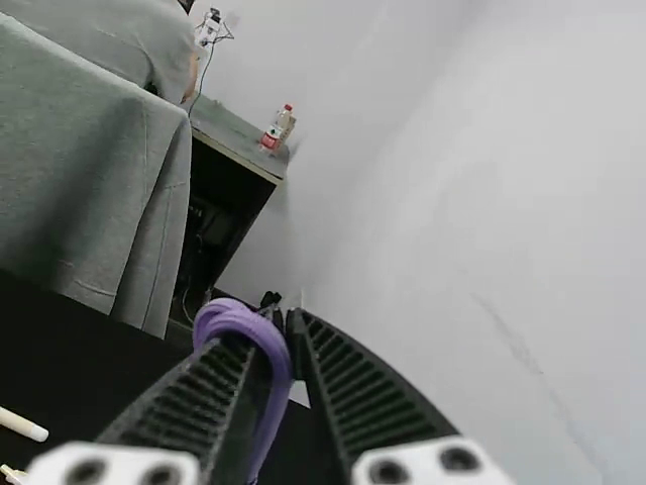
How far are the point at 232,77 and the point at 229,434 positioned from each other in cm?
216.6

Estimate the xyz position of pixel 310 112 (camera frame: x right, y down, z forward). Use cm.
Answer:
(-3.0, -58.8, 213.8)

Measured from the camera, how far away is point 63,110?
2.204ft

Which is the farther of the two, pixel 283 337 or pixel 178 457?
pixel 283 337

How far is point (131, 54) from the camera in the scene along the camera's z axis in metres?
1.151

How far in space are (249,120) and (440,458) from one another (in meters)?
2.199

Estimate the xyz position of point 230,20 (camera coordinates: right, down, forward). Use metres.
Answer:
(-0.371, -0.938, 1.978)

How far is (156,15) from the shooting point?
3.864ft

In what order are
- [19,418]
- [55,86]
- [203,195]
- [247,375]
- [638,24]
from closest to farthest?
[247,375], [19,418], [55,86], [638,24], [203,195]

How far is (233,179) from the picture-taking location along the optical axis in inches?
73.96

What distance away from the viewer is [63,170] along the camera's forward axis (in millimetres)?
679

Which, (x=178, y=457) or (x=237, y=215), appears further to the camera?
(x=237, y=215)

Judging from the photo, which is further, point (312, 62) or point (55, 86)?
point (312, 62)

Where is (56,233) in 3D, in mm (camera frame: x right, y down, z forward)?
(-409, -7, 720)

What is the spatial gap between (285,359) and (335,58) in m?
2.123

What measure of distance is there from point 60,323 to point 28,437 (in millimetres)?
157

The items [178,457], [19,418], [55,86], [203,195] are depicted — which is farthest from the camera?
[203,195]

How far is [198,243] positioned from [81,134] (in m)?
1.347

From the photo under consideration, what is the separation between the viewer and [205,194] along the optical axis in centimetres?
190.1

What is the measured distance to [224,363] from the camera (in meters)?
0.108

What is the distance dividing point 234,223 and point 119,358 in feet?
4.795

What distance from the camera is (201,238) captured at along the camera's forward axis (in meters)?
2.010

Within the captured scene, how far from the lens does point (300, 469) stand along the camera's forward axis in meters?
0.560
